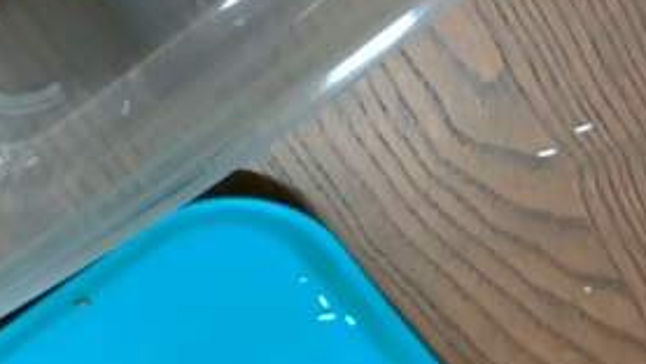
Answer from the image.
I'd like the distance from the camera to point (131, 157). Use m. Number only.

0.256

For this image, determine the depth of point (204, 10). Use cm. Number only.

24.5

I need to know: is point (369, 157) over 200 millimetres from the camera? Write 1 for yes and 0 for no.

1

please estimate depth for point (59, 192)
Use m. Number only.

0.255

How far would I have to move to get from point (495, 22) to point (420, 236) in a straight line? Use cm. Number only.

8.0

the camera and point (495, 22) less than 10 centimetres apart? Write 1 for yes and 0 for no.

0

